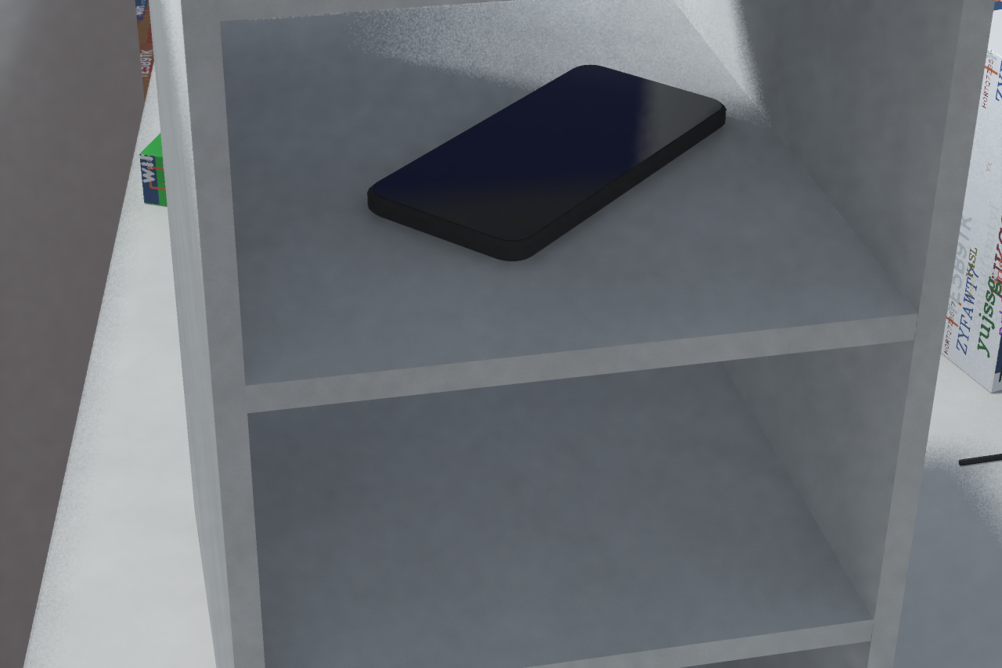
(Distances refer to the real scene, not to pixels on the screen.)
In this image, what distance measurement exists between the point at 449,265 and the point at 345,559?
140 mm

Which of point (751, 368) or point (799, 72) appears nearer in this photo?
point (799, 72)

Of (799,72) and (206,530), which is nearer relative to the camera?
(799,72)

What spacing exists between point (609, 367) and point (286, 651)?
169mm

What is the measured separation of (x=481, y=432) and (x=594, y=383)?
0.211ft

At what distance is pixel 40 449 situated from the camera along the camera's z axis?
1554mm

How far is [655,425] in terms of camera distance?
0.835 metres

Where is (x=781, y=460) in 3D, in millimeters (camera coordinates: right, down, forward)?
(118, 53, 812)

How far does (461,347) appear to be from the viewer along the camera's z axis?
634 mm

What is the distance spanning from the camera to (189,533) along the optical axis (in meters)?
1.003

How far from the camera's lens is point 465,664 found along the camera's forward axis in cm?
70.2

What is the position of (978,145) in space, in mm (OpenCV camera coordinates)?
(268, -106, 1084)

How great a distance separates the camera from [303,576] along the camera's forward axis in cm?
74.4

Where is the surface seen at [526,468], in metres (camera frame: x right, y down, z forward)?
(0.011, 0.056, 0.807)

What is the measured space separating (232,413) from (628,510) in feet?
0.723

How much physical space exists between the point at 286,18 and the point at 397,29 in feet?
0.171

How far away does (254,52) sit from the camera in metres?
0.840

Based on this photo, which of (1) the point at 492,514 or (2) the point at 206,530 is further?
(2) the point at 206,530

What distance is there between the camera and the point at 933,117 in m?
0.627

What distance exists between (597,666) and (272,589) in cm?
12.9

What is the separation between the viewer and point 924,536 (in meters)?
1.007
